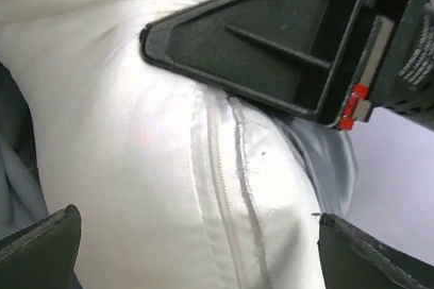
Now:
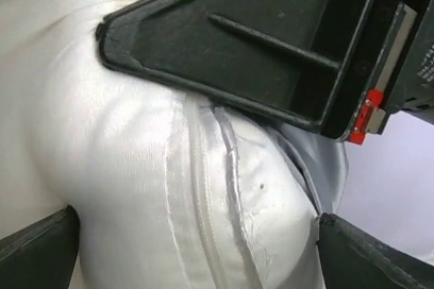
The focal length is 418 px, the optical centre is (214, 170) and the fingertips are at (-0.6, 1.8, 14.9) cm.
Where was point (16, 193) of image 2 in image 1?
[70, 168]
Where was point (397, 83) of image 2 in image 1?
[378, 80]
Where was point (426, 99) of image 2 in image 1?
[415, 101]
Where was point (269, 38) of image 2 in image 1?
[273, 43]
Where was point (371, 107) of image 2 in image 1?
[357, 99]
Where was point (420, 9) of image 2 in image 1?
[397, 20]
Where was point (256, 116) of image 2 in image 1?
[264, 107]
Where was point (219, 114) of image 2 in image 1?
[233, 102]
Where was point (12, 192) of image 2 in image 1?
[67, 167]
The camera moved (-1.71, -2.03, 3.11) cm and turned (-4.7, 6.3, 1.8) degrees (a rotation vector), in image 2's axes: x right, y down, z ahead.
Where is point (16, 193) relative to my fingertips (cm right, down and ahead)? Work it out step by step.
In image 1: (70, 168)
Lens distortion: small
Without the rotation = (70, 168) rotated by (4.7, -6.3, -1.8) degrees = (15, 138)
Parallax in y = 138 − 193 = -55 px
Pixels from centre = 138 − 170 = -32 px
Depth = (focal length × move down − pixels from centre × move ahead) ÷ parallax = (418 × (-2.03) − (-32) × 3.11) ÷ (-55) = (-848.54 − (-99.52)) ÷ (-55) = -749.02 ÷ (-55) = 13.6 cm
Right of the camera = (x − centre x) × depth ÷ focal length = (16 − 214) × 13.6 ÷ 418 = -6.4 cm
Down from the camera = (y − centre y) × depth ÷ focal length = (193 − 170) × 13.6 ÷ 418 = 0.7 cm
From the fingertips = (right, down, depth) − fingertips = (-6.4, 0.7, 13.6) − (-0.6, 1.8, 14.9) = (-5.8, -1.1, -1.3) cm
Would the fingertips close on that exact spot? no
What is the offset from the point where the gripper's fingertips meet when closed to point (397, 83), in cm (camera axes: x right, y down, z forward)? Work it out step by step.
In image 1: (378, 80)
Lens distortion: small
Without the rotation = (378, 80) rotated by (4.7, -6.3, -1.8) degrees = (326, 43)
Parallax in x = 326 − 397 = -71 px
Pixels from centre = 326 − 214 = 112 px
Depth = (focal length × move right − pixels from centre × move ahead) ÷ parallax = (418 × (-1.71) − 112 × 3.11) ÷ (-71) = (-714.78 − 348.32) ÷ (-71) = -1063.1 ÷ (-71) = 15.0 cm
Right of the camera = (x − centre x) × depth ÷ focal length = (397 − 214) × 15.0 ÷ 418 = 6.6 cm
Down from the camera = (y − centre y) × depth ÷ focal length = (83 − 170) × 15.0 ÷ 418 = -3.1 cm
From the fingertips = (right, down, depth) − fingertips = (6.6, -3.1, 15.0) − (-0.6, 1.8, 14.9) = (7.2, -4.9, 0.1) cm
Would the fingertips close on that exact spot? no
